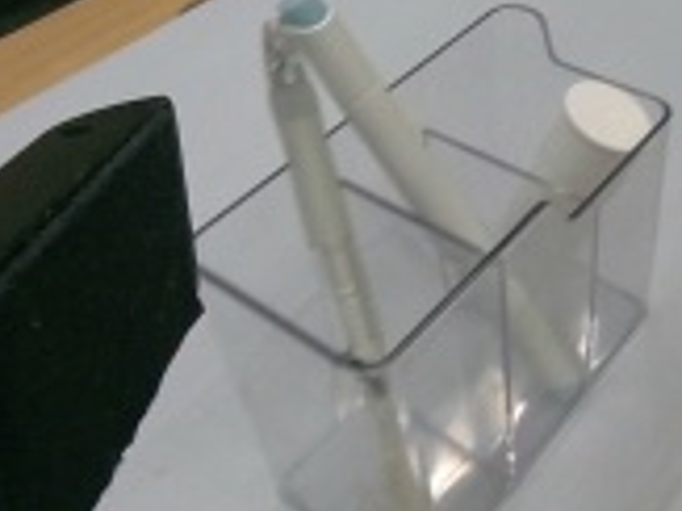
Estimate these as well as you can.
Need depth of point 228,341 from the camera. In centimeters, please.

About 22.7cm.

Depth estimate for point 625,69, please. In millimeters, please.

About 401mm.

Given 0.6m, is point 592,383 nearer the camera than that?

Yes.

